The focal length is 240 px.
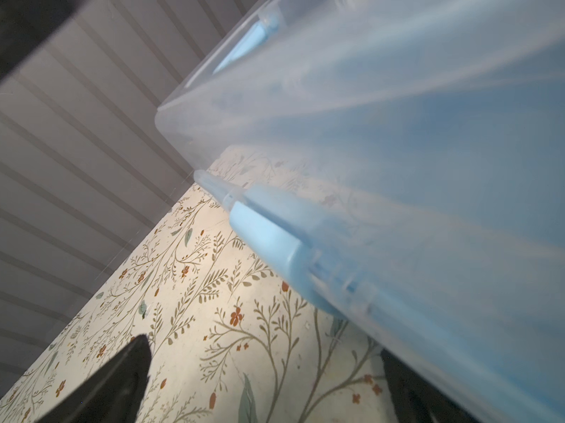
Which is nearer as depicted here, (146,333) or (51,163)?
(146,333)

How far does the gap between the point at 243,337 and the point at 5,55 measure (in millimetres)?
464

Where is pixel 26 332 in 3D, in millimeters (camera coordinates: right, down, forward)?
(-461, 204, 397)

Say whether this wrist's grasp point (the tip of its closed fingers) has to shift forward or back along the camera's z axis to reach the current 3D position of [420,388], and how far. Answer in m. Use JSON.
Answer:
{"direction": "back", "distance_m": 0.018}

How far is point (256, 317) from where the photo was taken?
17.4 cm

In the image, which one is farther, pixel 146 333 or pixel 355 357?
pixel 146 333

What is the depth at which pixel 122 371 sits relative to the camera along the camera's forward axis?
0.072 meters

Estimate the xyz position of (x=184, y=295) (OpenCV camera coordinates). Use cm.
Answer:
(-10.2, 8.1, 24.1)

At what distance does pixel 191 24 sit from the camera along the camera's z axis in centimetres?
39.9

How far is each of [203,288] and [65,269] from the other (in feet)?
1.176

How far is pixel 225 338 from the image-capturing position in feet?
0.585

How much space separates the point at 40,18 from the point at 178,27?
0.598 feet

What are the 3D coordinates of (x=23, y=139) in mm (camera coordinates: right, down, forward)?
(-385, -100, 328)

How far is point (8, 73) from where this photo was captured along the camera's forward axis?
30.3 cm

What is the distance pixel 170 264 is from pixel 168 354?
0.119 metres

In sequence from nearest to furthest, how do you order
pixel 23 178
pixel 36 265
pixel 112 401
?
pixel 112 401 < pixel 23 178 < pixel 36 265

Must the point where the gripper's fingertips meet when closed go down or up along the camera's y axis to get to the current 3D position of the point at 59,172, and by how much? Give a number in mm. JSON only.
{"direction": "up", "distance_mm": 109}

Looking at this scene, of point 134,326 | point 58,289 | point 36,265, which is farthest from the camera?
point 58,289

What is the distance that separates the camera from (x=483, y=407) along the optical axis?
0.068m

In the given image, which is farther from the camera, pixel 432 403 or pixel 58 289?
pixel 58 289

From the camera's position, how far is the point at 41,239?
0.373 meters

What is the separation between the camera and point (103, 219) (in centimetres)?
41.3

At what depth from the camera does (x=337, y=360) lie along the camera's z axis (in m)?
0.127

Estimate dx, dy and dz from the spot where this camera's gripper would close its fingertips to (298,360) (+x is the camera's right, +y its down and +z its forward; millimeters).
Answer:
(16, 29, 45)

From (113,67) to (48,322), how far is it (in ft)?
1.445

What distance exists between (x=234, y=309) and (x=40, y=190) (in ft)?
1.305

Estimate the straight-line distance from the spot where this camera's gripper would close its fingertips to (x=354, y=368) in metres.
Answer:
0.055
